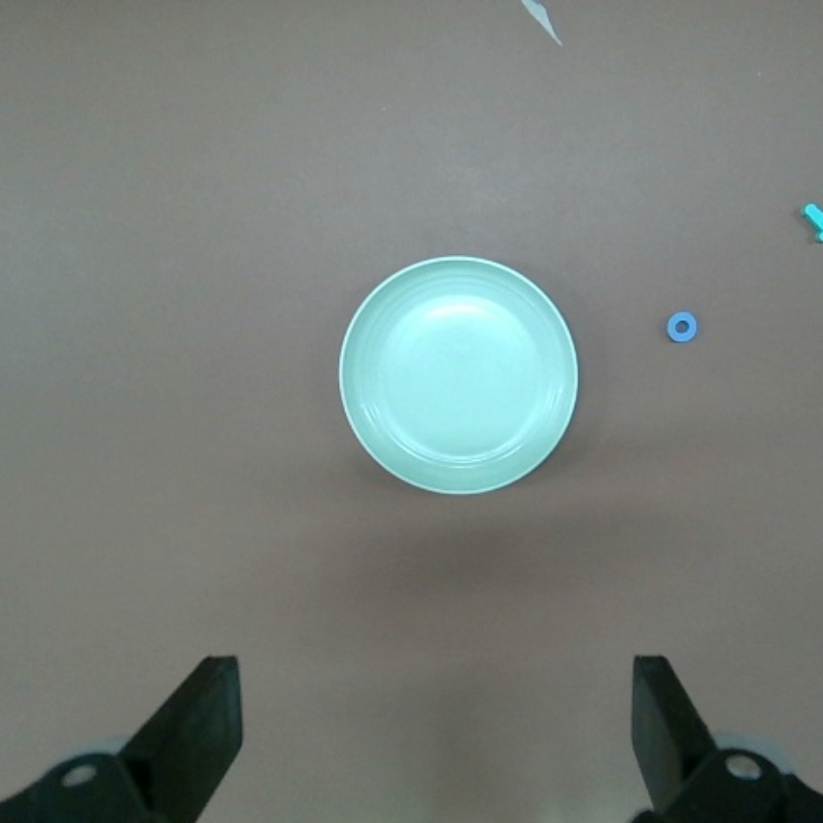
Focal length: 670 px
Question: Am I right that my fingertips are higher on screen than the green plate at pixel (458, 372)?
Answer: No

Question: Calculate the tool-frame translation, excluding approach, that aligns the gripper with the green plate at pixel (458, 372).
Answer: 0.9 centimeters to the left and 6.6 centimeters up

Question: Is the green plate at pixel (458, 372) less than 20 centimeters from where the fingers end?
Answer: No

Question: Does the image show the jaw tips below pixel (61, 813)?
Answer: No

